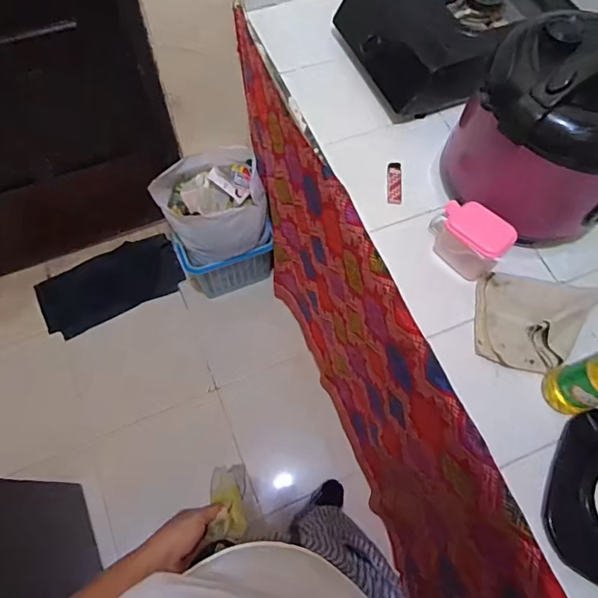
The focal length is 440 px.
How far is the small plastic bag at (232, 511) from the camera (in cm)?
60.7
